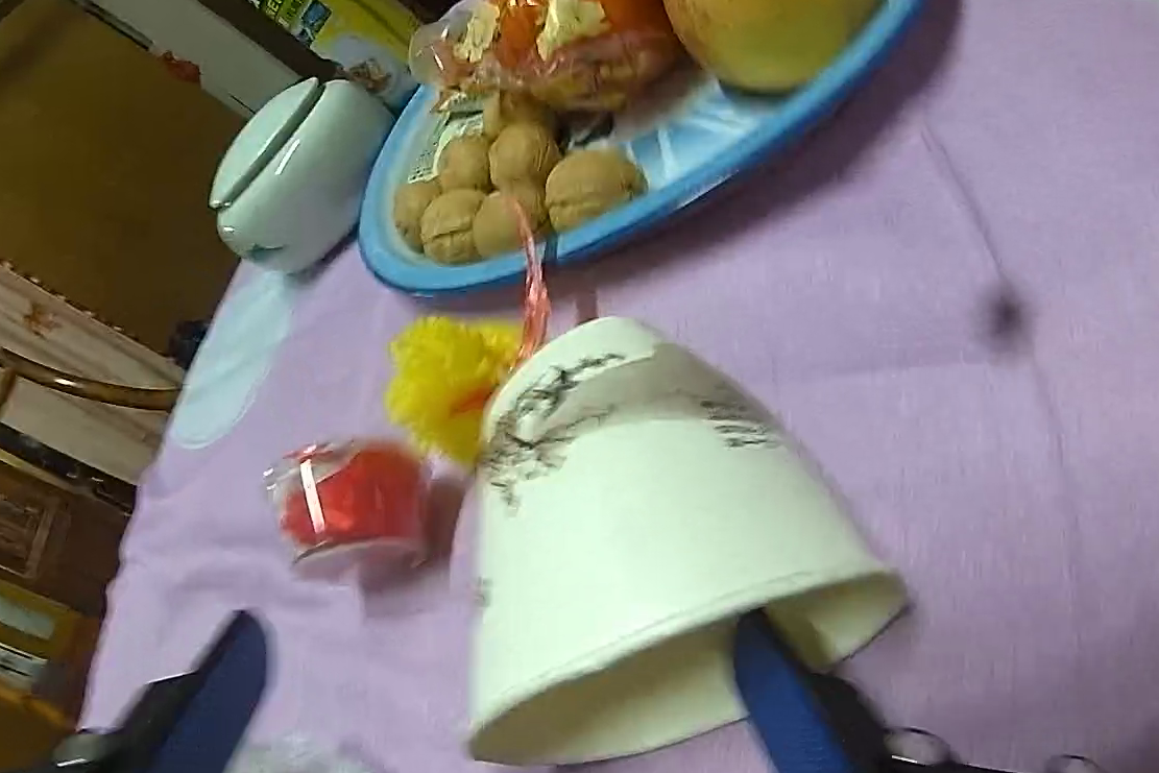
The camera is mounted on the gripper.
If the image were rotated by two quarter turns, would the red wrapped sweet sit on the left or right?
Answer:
Right
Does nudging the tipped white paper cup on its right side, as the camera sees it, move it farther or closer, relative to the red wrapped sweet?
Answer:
Closer
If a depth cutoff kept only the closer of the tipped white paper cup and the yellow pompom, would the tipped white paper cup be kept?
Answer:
Yes
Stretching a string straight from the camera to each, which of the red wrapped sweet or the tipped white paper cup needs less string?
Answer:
The tipped white paper cup
